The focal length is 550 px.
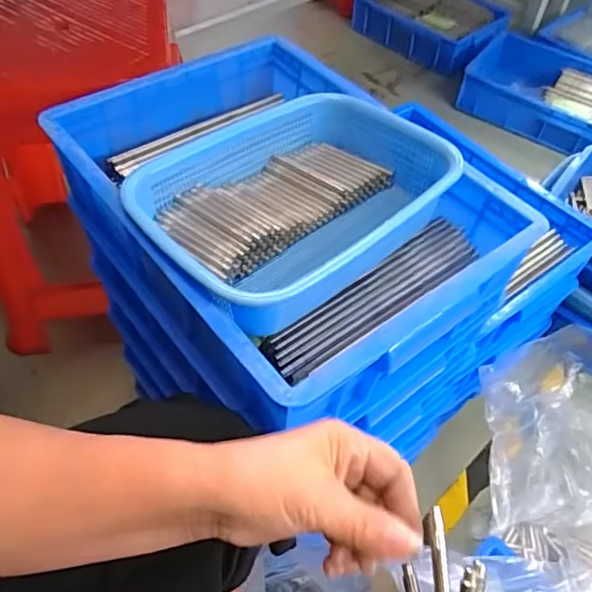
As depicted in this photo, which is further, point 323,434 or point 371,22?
point 371,22

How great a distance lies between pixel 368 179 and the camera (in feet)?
1.90

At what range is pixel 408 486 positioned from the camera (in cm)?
30.3

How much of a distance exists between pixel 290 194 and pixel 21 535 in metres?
0.38

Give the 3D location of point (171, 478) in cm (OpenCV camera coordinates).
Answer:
(-6.8, 10.0, 30.2)

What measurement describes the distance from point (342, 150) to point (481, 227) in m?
0.17

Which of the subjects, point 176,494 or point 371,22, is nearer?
point 176,494

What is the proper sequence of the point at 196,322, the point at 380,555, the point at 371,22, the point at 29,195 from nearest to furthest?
the point at 380,555
the point at 196,322
the point at 29,195
the point at 371,22

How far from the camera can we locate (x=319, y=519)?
289mm

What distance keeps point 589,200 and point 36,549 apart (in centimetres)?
96.4

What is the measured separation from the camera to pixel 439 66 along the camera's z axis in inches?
65.17

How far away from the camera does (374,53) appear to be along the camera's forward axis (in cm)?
169.8

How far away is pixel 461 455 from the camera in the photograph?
0.89 m

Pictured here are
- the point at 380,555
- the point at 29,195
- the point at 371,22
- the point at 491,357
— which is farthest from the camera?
the point at 371,22

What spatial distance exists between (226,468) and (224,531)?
0.04m

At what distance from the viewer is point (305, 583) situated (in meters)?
0.69

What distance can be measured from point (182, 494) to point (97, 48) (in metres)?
0.64

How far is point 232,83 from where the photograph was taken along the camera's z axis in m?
0.65

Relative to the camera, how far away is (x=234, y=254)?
0.49 meters

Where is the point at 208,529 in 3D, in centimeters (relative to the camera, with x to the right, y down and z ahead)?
(-4.9, 13.1, 30.9)

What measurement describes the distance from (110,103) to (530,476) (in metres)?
0.76

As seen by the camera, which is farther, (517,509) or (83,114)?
(517,509)

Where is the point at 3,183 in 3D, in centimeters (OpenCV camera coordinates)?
(-40.2, -15.5, 75.7)
